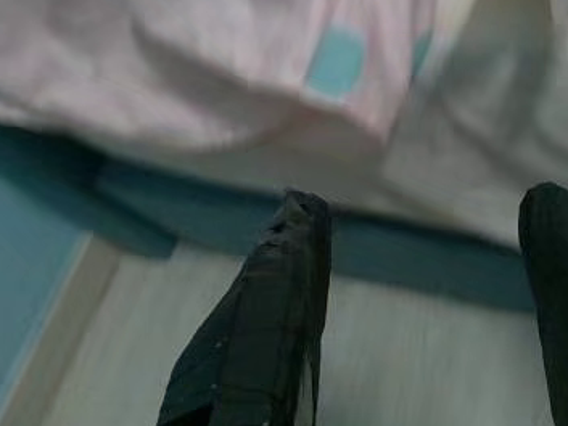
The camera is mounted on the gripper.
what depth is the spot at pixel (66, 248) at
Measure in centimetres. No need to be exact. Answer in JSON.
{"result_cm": 84}
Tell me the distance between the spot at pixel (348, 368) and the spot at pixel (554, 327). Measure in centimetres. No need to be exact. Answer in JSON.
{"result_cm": 63}
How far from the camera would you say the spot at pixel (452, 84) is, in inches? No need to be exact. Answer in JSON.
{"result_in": 12}
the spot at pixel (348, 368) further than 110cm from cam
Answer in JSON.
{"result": false}
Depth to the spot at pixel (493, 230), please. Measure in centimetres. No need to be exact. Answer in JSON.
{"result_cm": 40}
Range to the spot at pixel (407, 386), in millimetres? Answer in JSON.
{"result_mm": 669}
